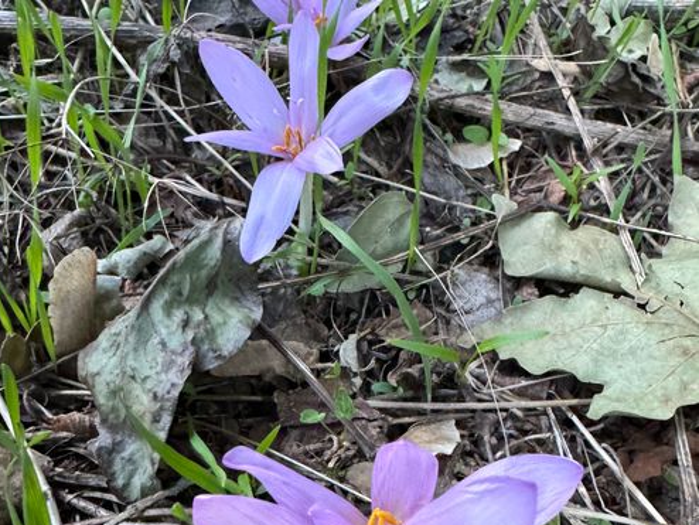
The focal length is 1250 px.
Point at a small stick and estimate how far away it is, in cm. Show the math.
Pixel: (590, 147)
Edges: (534, 17), (641, 280)
Size in the image = √((641 − 534)² + (280 − 17)²) = 284 px
Actual size ≈ 7.8 cm
Distance = focal length × actual size / size in the image = 1250 × 7.8 / 284 = 34.3 cm
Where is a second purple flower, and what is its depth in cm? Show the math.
Pixel: (290, 128)
Edges: (242, 255), (313, 23)
Size in the image = √((313 − 242)² + (255 − 23)²) = 243 px
Actual size ≈ 5.8 cm
Distance = focal length × actual size / size in the image = 1250 × 5.8 / 243 = 29.8 cm
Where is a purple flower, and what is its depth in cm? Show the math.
Pixel: (402, 488)
Edges: (227, 466), (578, 480)
Size in the image = √((578 − 227)² + (480 − 466)²) = 351 px
Actual size ≈ 6.5 cm
Distance = focal length × actual size / size in the image = 1250 × 6.5 / 351 = 23.1 cm
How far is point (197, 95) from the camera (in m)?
0.364
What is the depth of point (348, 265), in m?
0.319
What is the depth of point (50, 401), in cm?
30.0
